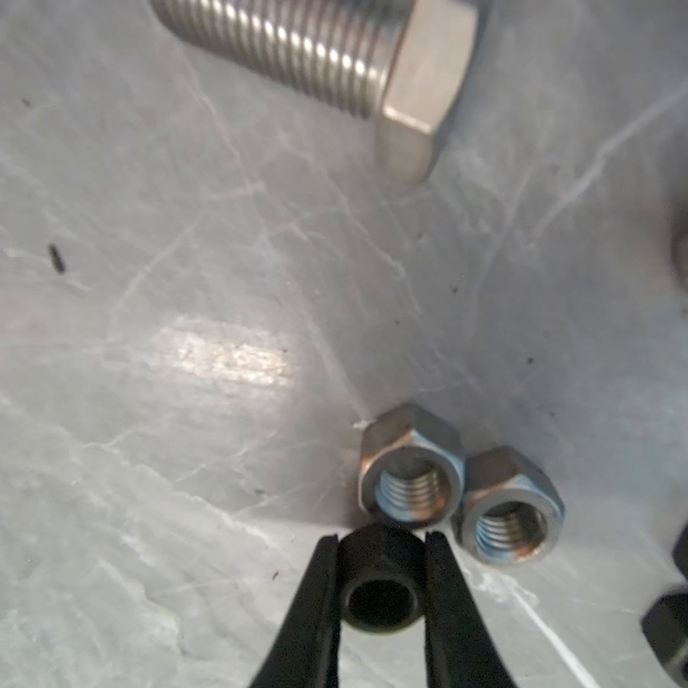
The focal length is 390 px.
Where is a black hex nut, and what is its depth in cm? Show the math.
Position in the image: (380, 552)
Edges: (381, 523), (381, 632)
Size in the image = 632 - 523 = 109 px
Actual size ≈ 2.3 cm
Depth = focal length × actual size / size in the image = 390 × 2.3 / 109 = 8.2 cm
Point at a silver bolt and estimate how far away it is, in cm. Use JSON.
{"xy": [373, 55], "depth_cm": 5.4}
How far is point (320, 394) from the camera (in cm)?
9.3
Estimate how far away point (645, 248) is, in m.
0.080
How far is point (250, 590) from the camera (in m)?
0.115
